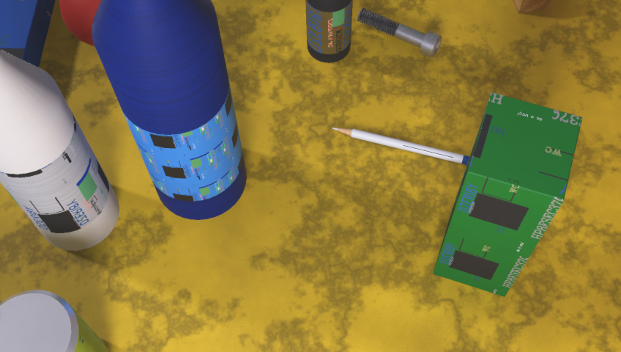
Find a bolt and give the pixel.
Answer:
(402, 31)

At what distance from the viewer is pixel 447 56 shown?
0.813m

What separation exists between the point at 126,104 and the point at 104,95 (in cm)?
23.9

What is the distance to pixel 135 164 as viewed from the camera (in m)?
0.759

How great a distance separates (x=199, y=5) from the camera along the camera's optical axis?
52.9 centimetres

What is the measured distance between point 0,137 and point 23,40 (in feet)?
0.888

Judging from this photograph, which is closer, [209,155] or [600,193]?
[209,155]

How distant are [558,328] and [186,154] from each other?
1.159 ft

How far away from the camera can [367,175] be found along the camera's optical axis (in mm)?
748

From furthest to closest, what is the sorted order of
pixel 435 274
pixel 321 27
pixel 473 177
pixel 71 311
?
pixel 321 27 → pixel 435 274 → pixel 71 311 → pixel 473 177

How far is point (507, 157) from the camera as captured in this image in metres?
0.533

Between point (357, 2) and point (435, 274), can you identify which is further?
point (357, 2)

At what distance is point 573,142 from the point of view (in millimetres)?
537

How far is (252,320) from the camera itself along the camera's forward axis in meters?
0.682

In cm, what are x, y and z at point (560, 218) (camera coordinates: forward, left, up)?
(72.3, -23.4, -4.0)

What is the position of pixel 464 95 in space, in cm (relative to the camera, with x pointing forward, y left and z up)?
(79.0, -15.7, 8.2)

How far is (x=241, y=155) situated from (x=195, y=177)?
0.202ft

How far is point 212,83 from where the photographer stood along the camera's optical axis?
568 millimetres
